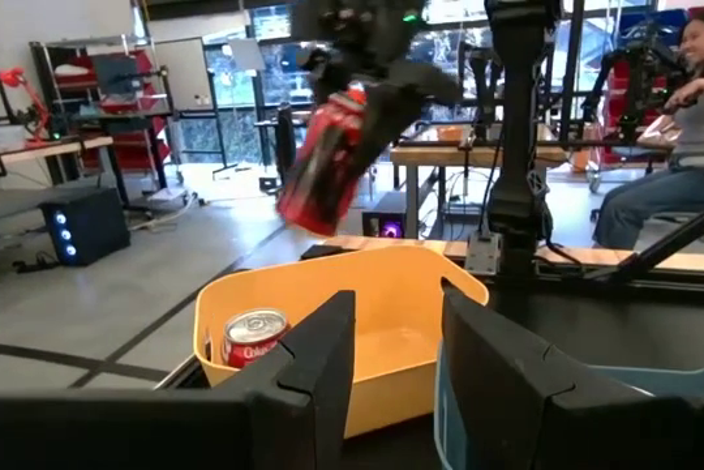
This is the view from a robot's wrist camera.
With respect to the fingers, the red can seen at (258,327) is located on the left.
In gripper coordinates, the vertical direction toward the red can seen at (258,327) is down.
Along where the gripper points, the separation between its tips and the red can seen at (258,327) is 22.0 centimetres.
